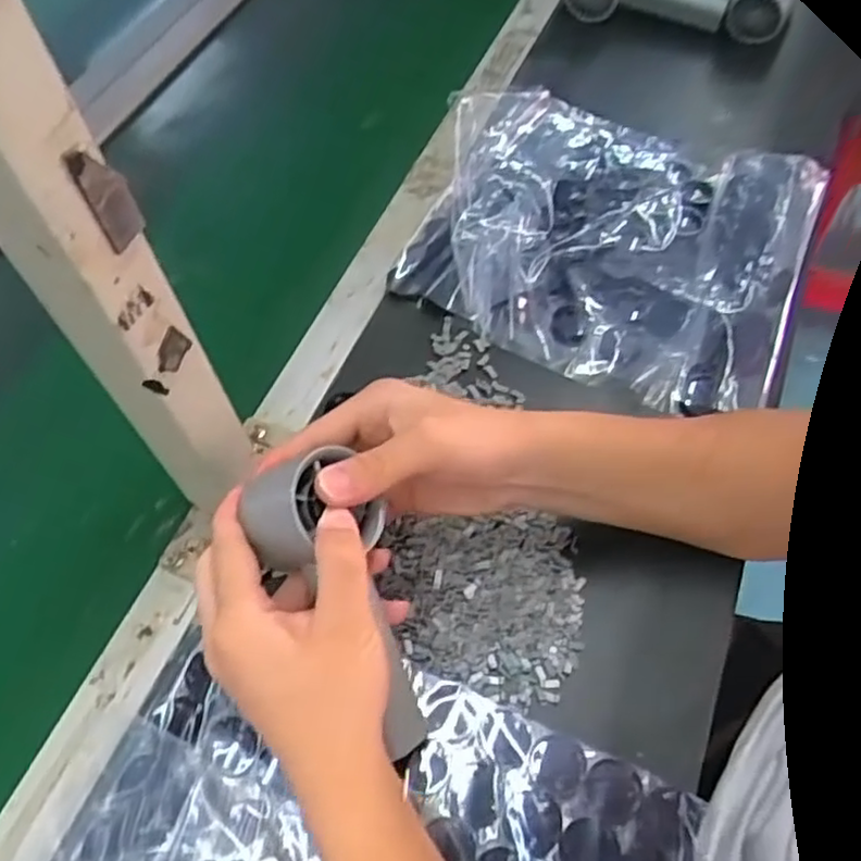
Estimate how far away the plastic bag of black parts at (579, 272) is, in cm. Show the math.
Opposite edges: (386, 277), (780, 378)
Physical size ≈ 33.3 cm
Apparent size = √((780 - 386)² + (378 - 277)²) = 407 px
Focal length ≈ 750 px
Distance from the camera = focal length × physical size / apparent size = 750 × 33.3 / 407 = 61.4 cm
